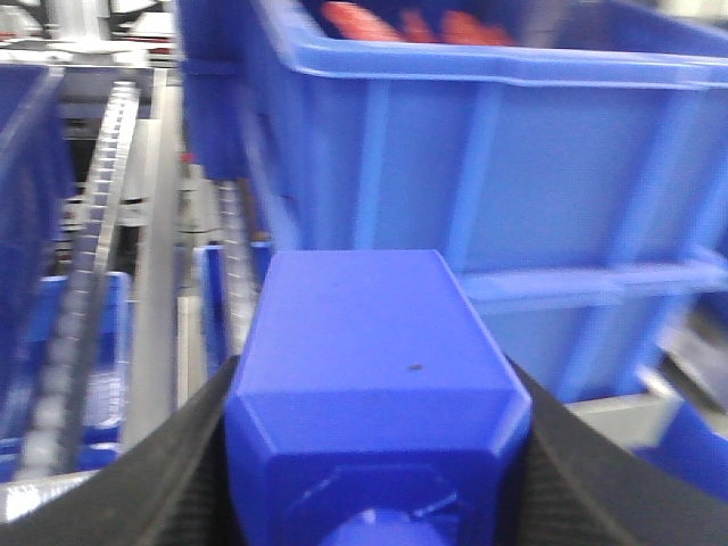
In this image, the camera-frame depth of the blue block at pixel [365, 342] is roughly 99 mm.
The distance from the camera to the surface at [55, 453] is 416 mm.
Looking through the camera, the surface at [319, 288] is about 122 mm away.
